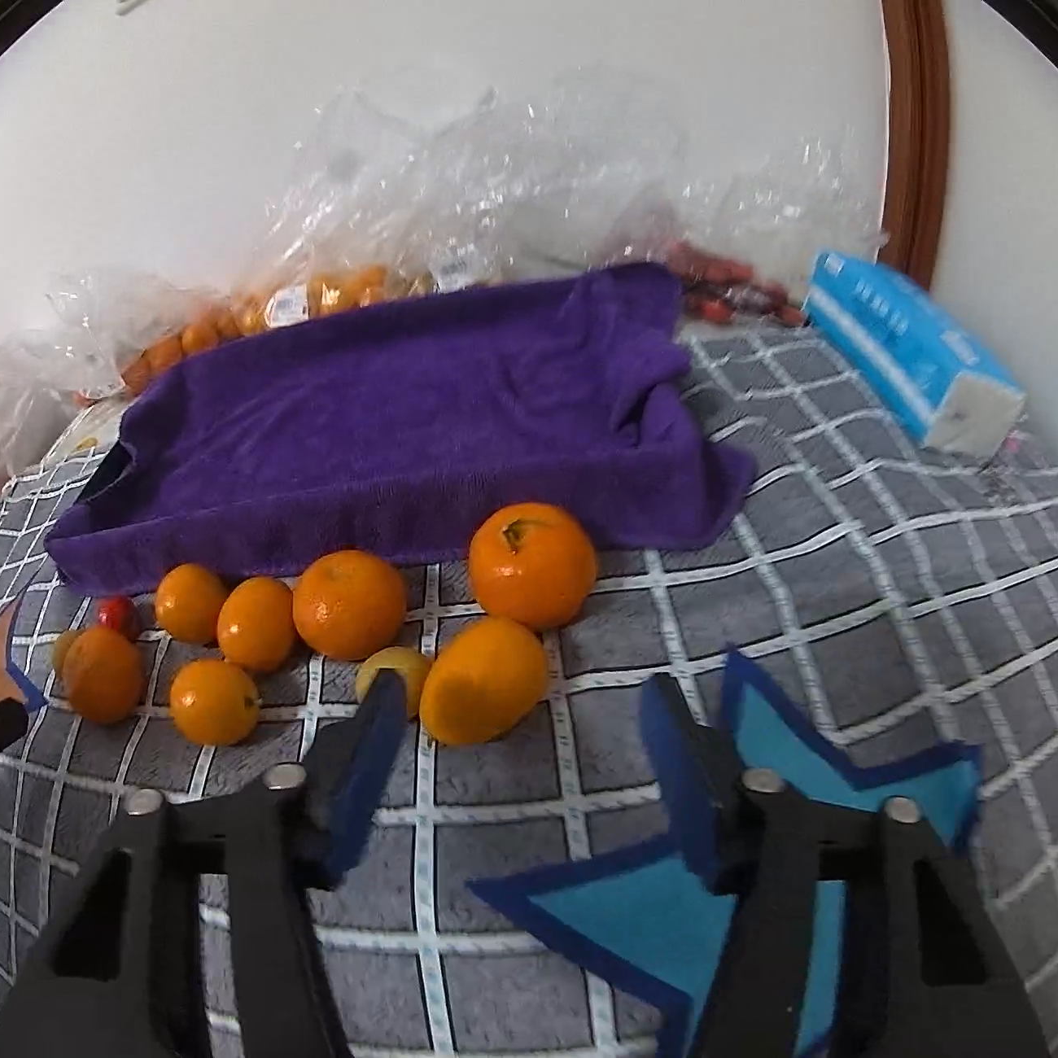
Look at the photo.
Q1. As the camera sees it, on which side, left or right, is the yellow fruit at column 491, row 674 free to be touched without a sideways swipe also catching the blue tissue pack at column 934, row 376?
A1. Left.

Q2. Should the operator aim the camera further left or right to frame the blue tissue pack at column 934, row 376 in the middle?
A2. Right.

